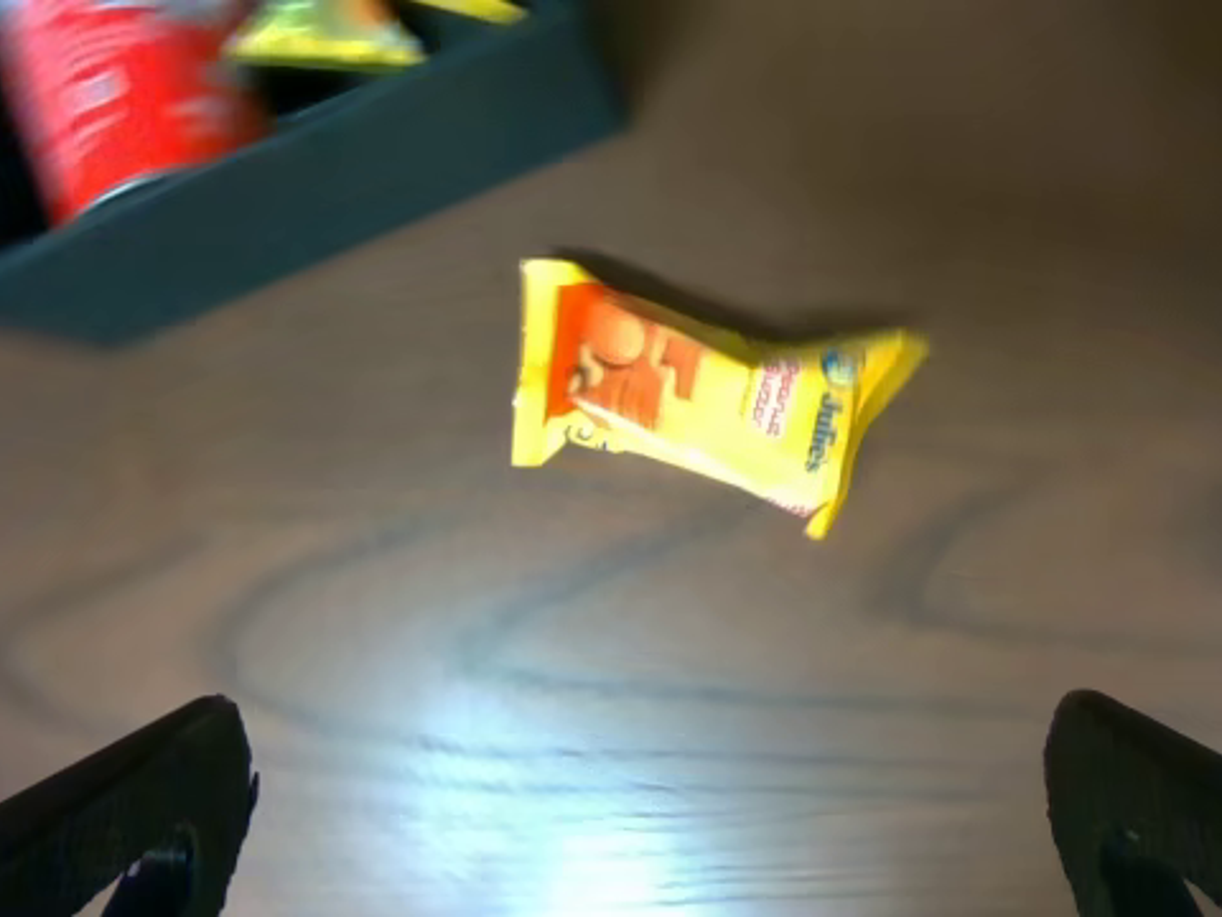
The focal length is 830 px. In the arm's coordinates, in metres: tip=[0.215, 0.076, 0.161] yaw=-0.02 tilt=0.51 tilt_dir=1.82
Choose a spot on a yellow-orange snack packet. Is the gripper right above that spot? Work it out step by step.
Yellow-orange snack packet: pixel (647, 383)
Going straight down, the gripper lands at: (717, 596)
Error right in the image ~ -0.018 m
Error up in the image ~ 0.065 m
Image right, in the arm's axes = (cos(yaw), sin(yaw)) = (cos(-0.02), sin(-0.02)) = (1.000, -0.020)
Image up, in the arm's axes = (-sin(yaw), cos(yaw)) = (0.020, 1.000)
Move = error right * image right + error up * image up = -0.018 * (1.000, -0.020) + 0.065 * (0.020, 1.000) = (-0.017, 0.065) m
Goal = tip + move = (0.215, 0.076) + (-0.017, 0.065) = (0.198, 0.141) m
Distance to move = sqrt((-0.017)**2 + 0.065**2) = 0.067 m
Lined up (within 0.02 m)? 0.067 >= 0.02, so no
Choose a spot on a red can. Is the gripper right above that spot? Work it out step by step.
Red can: pixel (131, 103)
Going straight down, the gripper lands at: (717, 596)
Error right in the image ~ -0.157 m
Error up in the image ~ 0.139 m
Image right, in the arm's axes = (cos(yaw), sin(yaw)) = (cos(-0.02), sin(-0.02)) = (1.000, -0.020)
Image up, in the arm's axes = (-sin(yaw), cos(yaw)) = (0.020, 1.000)
Move = error right * image right + error up * image up = -0.157 * (1.000, -0.020) + 0.139 * (0.020, 1.000) = (-0.154, 0.142) m
Goal = tip + move = (0.215, 0.076) + (-0.154, 0.142) = (0.061, 0.218) m
Distance to move = sqrt((-0.154)**2 + 0.142**2) = 0.209 m
Lined up (within 0.02 m)? 0.209 >= 0.02, so no
